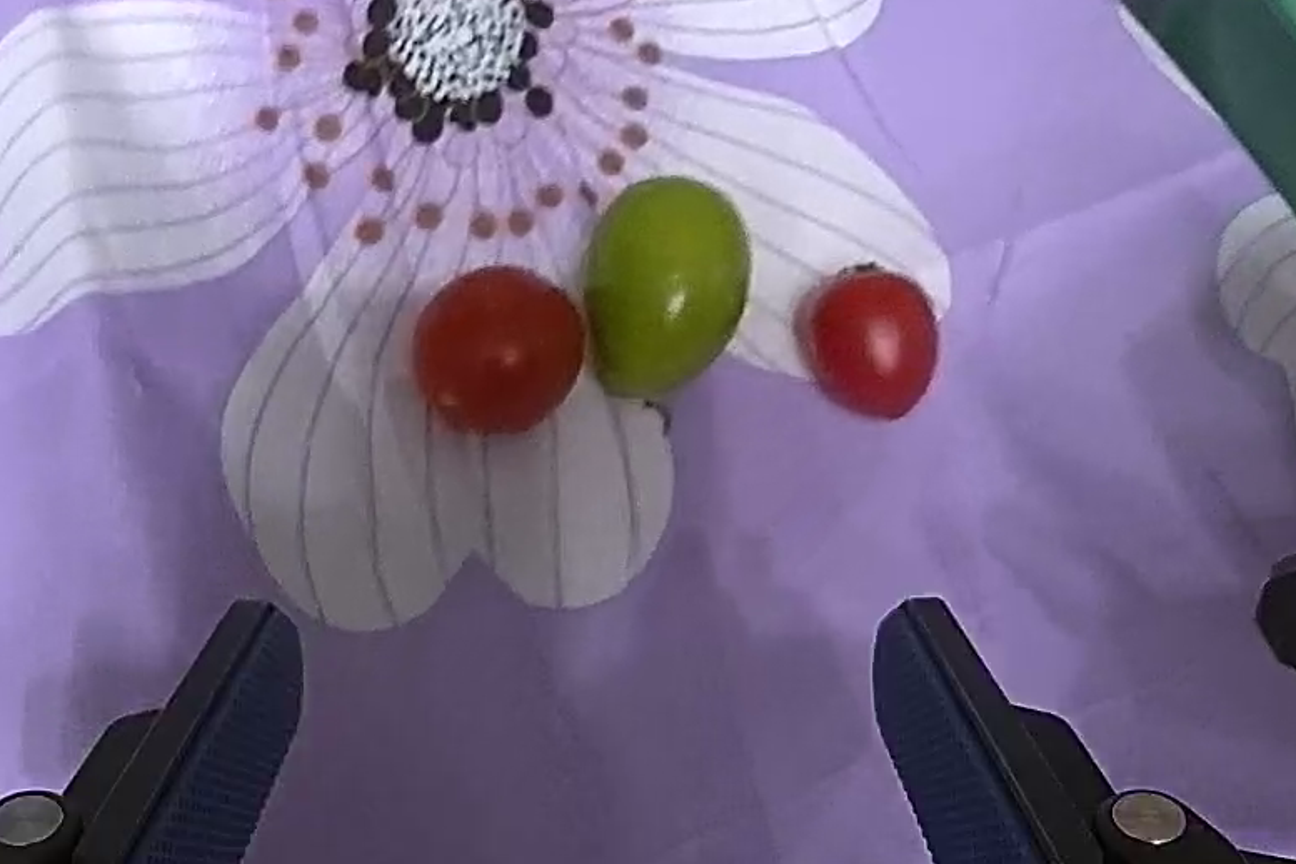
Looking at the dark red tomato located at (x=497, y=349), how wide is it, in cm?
3.1
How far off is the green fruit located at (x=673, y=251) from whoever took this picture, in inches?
7.5
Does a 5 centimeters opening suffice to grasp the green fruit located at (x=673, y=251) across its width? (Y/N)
Y
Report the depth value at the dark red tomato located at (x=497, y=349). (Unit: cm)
18.1
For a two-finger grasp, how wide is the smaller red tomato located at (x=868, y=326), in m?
0.028
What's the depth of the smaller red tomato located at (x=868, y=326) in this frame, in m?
0.200
